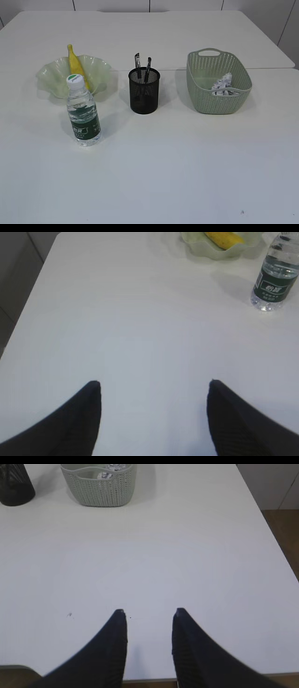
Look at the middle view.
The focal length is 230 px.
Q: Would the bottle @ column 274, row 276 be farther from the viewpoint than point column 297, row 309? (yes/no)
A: no
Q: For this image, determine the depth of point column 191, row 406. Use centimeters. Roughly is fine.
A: about 34 cm
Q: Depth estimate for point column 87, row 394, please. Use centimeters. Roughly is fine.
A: about 10 cm
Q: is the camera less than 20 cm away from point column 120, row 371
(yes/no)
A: no
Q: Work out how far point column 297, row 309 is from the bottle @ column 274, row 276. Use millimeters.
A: about 105 mm
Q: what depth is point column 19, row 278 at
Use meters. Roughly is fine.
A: about 0.80 m
